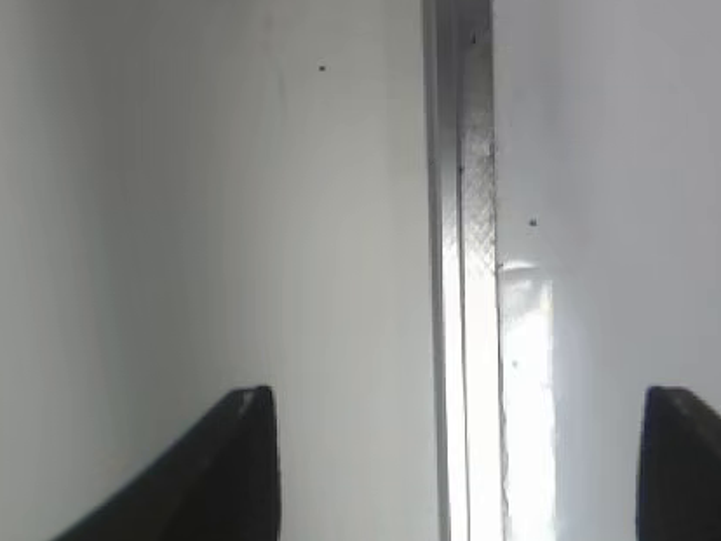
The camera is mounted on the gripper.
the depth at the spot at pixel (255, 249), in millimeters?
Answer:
258 millimeters
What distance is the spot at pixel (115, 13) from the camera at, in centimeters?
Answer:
24.5 centimeters
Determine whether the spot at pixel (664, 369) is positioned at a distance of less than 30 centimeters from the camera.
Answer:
yes
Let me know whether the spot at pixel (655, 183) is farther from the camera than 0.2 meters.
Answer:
yes
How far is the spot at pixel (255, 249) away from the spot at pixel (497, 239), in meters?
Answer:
0.072 meters
